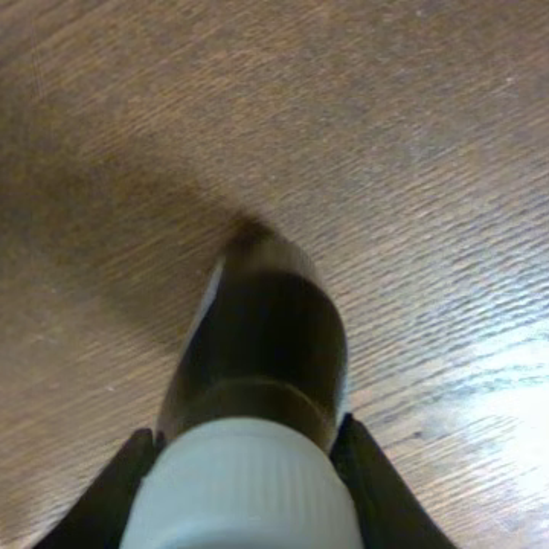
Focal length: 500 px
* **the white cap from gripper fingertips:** 3.5cm
